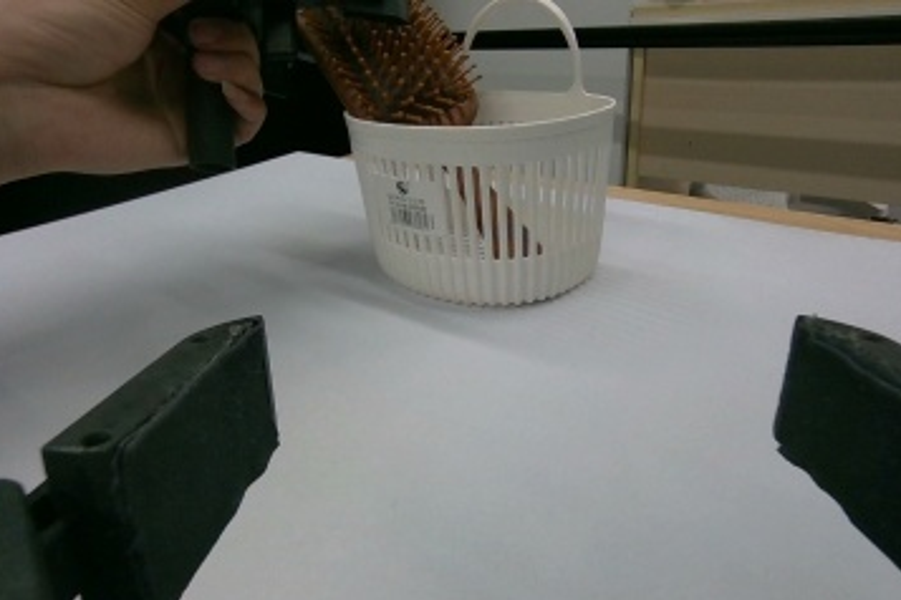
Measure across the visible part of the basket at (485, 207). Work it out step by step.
Actual span: about 14.0 cm
Edge pixels: (363, 183), (612, 131)
Span in the image = sqrt((612 - 363)^2 + (183 - 131)^2) = 254 px
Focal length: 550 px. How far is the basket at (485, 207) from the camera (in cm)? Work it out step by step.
Distance from the camera = focal length * actual span / span in the image = 550 * 14.0 / 254 = 30.3 cm
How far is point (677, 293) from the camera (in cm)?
31.6
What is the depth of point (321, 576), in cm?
16.9
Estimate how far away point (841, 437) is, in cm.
8.0
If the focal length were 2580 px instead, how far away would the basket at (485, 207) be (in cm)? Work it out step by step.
Distance from the camera = focal length * actual span / span in the image = 2580 * 14.0 / 254 = 142.2 cm
